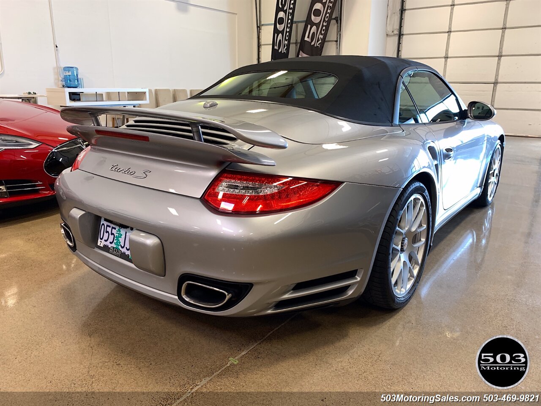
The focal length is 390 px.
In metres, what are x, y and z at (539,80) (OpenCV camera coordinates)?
(6.51, -2.96, 9.44)

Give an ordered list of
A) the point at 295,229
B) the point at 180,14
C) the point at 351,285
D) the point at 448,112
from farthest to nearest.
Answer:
the point at 180,14 > the point at 448,112 > the point at 351,285 > the point at 295,229

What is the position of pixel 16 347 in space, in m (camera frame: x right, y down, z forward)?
(-0.98, 0.56, 1.51)

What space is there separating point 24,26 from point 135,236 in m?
7.59

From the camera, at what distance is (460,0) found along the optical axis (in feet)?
32.6

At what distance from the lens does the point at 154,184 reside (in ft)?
4.33

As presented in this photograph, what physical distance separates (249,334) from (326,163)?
78 cm

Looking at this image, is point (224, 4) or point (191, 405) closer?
point (191, 405)

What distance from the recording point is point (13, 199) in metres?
2.75

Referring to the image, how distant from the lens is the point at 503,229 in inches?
115

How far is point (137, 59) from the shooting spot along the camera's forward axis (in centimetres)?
894

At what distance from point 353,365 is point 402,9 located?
11.5 metres

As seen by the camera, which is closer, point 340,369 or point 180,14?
point 340,369

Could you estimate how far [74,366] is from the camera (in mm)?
1407

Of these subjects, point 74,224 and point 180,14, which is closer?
point 74,224

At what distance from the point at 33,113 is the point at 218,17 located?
8353mm

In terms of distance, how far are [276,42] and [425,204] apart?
412 inches

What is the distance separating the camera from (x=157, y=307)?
5.89 ft

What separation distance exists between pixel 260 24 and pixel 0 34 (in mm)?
7053

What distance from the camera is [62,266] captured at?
7.23 ft

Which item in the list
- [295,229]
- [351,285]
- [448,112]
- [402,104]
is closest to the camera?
[295,229]

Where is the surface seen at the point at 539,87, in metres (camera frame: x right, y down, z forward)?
(6.54, -2.81, 9.48)

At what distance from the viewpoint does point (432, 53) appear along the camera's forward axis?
10.5 metres
